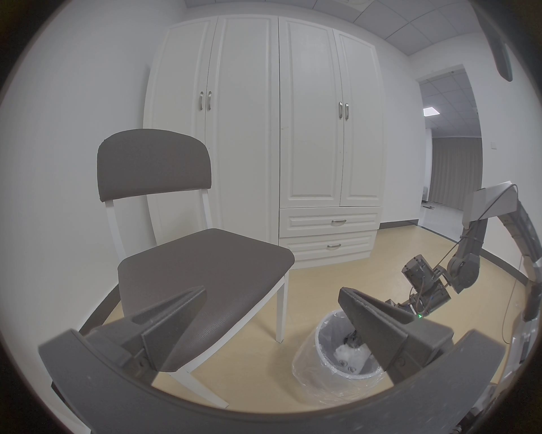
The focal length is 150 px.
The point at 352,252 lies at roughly 1021 mm from the camera.
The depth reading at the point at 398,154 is 1410 mm.
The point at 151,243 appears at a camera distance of 949 mm.
